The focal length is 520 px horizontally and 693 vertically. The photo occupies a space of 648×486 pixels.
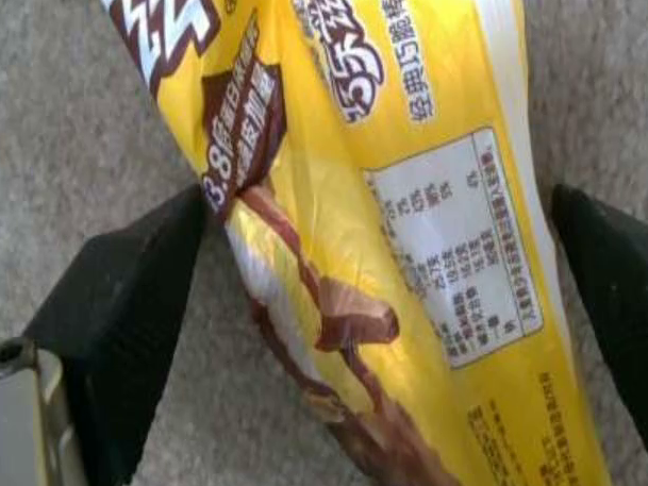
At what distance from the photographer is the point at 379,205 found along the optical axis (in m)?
0.10

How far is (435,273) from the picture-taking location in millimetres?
103

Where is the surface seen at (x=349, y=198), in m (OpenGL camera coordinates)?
(0.005, 0.007, -0.104)

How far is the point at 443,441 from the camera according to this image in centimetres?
10.3

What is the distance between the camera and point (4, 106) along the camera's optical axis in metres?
0.12

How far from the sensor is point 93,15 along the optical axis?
122 mm

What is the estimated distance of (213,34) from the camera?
103 millimetres

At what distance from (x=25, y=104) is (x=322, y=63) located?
73 mm

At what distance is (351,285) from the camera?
0.10 metres

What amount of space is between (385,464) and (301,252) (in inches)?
1.44

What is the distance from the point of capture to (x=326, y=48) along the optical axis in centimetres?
10.0

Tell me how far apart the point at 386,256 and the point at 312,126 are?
0.03 metres

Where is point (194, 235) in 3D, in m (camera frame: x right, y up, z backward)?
(-0.030, 0.001, -0.119)

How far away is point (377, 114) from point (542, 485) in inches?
2.58

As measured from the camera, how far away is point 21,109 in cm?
12.2

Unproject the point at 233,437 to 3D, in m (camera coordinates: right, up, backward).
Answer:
(-0.022, -0.035, -0.126)

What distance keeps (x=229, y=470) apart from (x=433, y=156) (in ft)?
0.24

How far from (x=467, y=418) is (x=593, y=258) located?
40 mm
